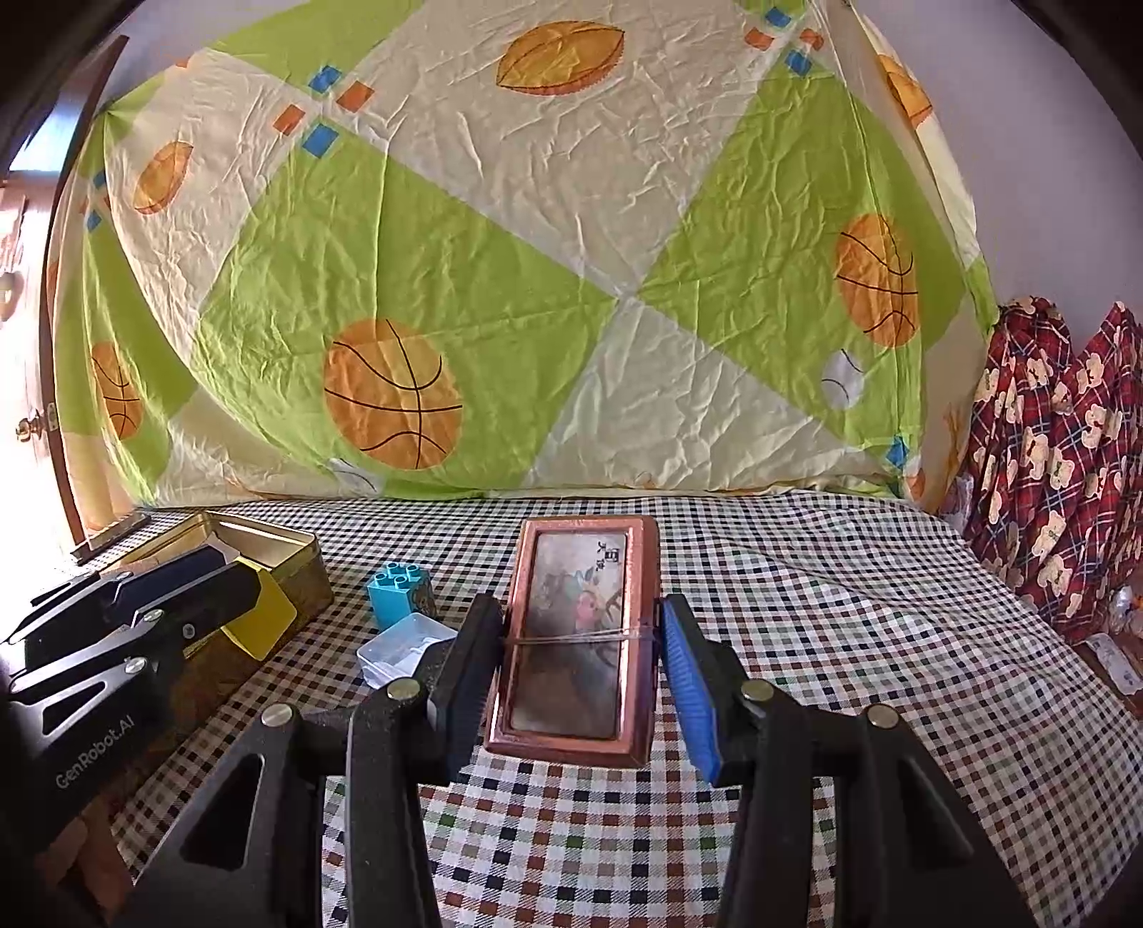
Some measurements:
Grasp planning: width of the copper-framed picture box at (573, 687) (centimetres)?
Just about 3.9 cm.
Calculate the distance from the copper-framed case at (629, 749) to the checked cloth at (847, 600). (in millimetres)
Straight line: 258 mm.
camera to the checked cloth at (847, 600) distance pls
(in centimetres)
Looks like 26.8 cm.
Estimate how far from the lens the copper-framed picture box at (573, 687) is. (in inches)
4.0 in.
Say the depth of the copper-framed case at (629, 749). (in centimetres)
Approximately 8.9 cm.
